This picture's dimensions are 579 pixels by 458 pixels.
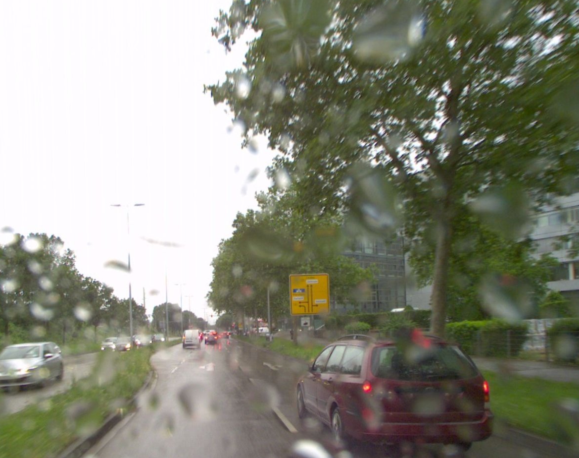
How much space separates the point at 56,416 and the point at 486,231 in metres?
18.6

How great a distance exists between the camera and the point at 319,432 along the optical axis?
7039 millimetres

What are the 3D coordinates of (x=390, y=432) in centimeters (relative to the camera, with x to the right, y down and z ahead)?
(105, 210, 499)

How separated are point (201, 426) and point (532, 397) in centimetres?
609

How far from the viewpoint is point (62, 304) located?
48453 millimetres

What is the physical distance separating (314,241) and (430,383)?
33.9 meters

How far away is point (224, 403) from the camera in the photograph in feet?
32.2

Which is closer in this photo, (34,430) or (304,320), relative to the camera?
(34,430)

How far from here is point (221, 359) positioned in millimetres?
31344

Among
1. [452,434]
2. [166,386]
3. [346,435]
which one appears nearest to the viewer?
[452,434]

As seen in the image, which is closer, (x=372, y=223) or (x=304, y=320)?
(x=372, y=223)

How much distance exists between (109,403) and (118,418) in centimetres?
56

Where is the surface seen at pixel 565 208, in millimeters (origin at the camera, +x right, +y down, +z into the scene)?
(7810, -385, 16075)

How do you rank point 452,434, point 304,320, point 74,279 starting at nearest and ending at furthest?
point 452,434 < point 304,320 < point 74,279

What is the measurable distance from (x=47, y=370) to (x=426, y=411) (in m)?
13.1

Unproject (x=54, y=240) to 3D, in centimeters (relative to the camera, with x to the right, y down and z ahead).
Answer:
(-3213, 101, 6228)

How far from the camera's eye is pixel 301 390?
842cm

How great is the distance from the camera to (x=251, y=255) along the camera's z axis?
3842cm

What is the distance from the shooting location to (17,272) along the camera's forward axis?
3389cm

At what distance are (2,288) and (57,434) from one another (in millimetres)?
33188

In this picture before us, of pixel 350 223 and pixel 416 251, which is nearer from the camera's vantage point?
pixel 416 251

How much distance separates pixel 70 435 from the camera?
221 inches

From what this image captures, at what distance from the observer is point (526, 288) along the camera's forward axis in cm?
4127
